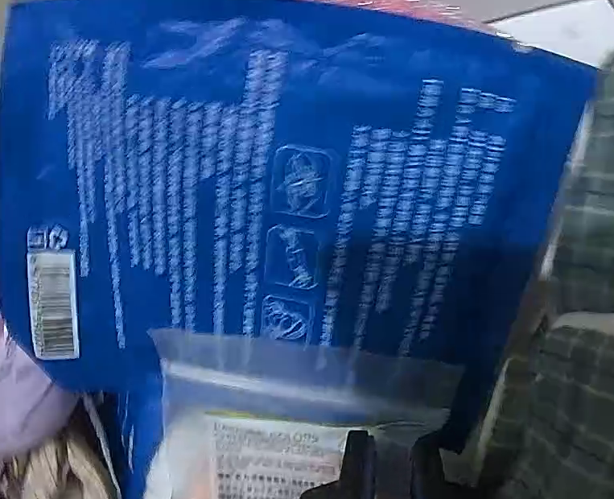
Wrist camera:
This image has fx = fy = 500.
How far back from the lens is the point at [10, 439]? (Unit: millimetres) Around 127 millimetres.
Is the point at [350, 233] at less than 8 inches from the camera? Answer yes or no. yes
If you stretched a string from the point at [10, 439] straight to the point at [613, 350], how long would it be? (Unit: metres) The distance is about 0.160 metres.
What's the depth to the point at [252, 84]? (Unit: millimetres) Estimated at 84 millimetres.
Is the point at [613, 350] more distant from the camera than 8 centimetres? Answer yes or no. no
